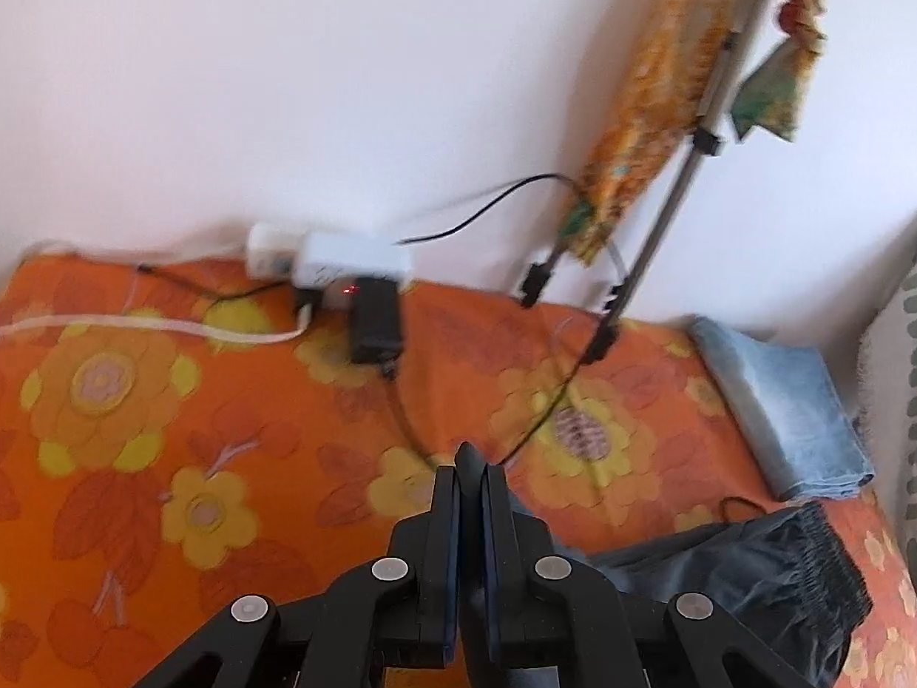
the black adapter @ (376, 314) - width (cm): 4.0
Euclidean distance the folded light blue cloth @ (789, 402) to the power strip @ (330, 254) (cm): 56.1
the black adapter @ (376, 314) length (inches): 2.7
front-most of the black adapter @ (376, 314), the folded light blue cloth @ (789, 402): black adapter
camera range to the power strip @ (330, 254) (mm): 332
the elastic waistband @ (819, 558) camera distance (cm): 28.6
